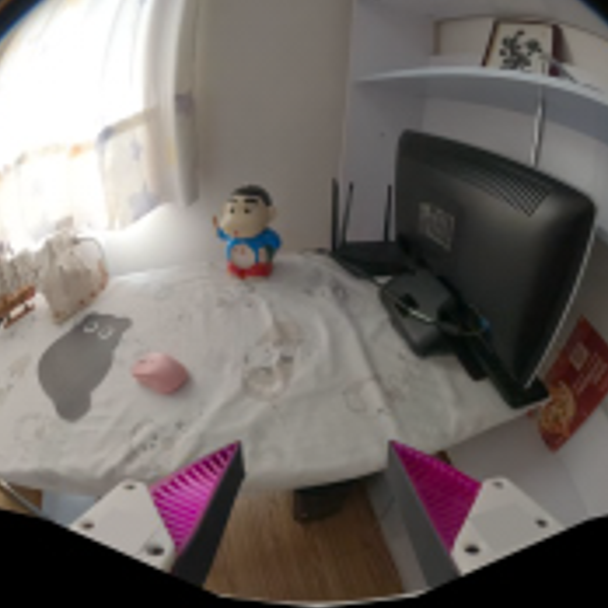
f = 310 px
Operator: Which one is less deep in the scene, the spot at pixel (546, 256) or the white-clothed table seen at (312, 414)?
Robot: the spot at pixel (546, 256)
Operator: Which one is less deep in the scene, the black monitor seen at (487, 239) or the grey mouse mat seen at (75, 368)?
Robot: the black monitor
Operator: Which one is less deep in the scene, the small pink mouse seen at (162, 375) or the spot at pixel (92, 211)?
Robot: the small pink mouse seen at (162, 375)
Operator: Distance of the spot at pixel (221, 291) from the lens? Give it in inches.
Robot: 27.7 inches
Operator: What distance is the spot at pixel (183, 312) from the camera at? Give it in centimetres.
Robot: 63.2 centimetres
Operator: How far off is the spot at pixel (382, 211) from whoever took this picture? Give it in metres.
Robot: 1.033 metres
